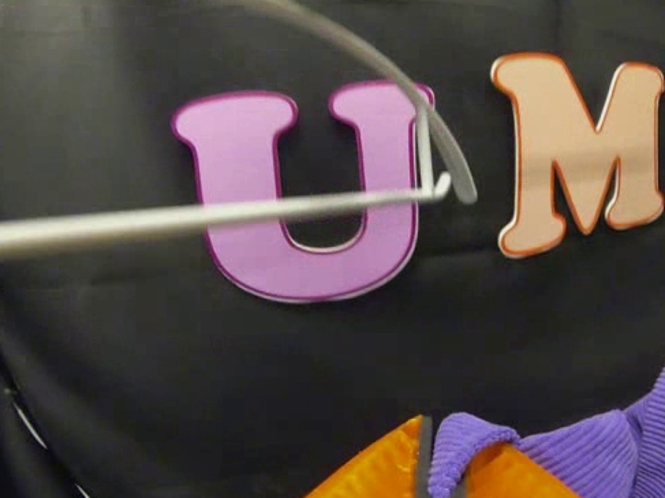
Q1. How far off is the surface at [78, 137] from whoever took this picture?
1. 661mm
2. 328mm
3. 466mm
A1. 3. 466mm

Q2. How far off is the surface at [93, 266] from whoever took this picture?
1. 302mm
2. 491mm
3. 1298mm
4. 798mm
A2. 2. 491mm

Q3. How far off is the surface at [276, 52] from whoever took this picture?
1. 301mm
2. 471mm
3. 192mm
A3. 2. 471mm

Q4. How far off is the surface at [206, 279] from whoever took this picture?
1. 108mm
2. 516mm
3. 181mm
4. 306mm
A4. 2. 516mm

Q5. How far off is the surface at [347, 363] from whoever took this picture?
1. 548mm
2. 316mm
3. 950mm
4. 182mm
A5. 1. 548mm

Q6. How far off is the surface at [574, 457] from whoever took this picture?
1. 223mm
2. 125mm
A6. 2. 125mm

